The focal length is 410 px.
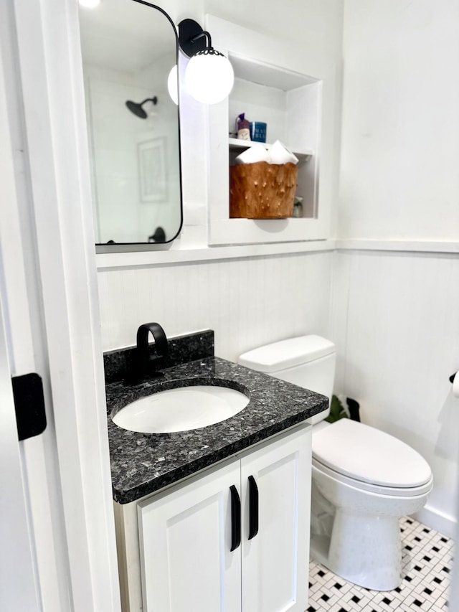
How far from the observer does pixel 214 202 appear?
1.46m

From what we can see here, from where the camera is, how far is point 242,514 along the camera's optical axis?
1022mm

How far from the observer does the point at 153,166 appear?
1.30 metres

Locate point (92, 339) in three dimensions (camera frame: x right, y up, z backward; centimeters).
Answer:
(-18, -5, -56)

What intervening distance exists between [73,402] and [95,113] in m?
0.94

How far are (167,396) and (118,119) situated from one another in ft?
2.76

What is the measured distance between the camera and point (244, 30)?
4.75 ft

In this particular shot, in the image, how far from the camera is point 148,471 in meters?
0.82

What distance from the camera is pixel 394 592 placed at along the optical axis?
150 cm

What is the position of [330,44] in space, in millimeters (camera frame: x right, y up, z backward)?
(441, 1135, -1802)

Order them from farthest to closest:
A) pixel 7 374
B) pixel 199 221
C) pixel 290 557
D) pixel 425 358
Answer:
pixel 425 358 > pixel 199 221 > pixel 290 557 > pixel 7 374

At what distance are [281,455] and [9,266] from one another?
0.85 m

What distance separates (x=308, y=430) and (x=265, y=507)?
23cm

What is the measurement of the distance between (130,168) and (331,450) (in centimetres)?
119

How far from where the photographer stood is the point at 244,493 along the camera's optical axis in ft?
3.35

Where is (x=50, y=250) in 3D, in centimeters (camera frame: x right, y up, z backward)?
(-21, 7, -49)

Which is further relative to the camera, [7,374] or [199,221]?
[199,221]

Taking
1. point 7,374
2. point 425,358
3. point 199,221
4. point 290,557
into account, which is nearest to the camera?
point 7,374

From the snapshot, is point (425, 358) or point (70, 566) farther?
point (425, 358)

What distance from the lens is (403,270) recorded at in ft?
5.79

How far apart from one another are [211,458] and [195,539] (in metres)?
0.21

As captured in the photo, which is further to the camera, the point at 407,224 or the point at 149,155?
the point at 407,224

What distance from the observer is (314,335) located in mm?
1930
